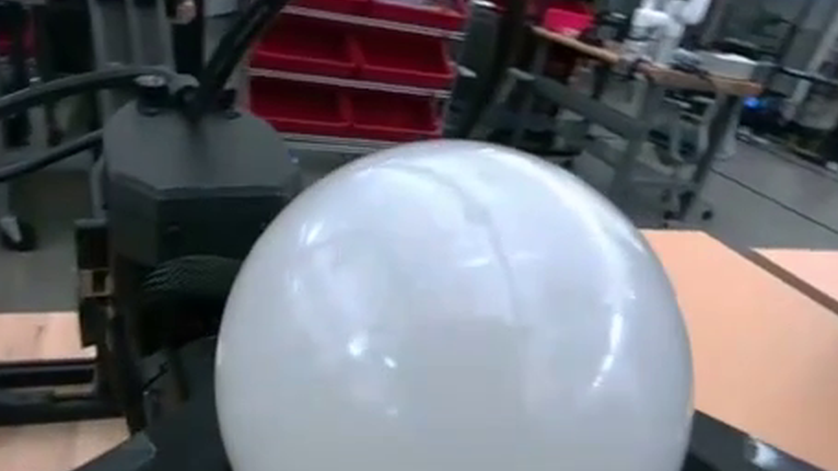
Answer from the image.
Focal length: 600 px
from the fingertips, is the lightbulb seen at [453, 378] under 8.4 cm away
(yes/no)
yes
